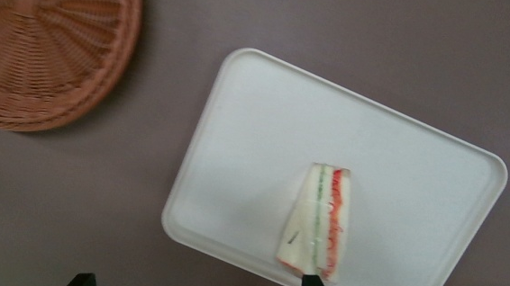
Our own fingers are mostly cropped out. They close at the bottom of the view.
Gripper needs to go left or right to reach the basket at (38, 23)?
left
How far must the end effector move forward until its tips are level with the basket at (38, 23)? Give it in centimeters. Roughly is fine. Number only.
28
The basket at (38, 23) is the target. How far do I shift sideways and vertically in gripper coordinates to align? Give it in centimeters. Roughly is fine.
left: 21 and up: 18
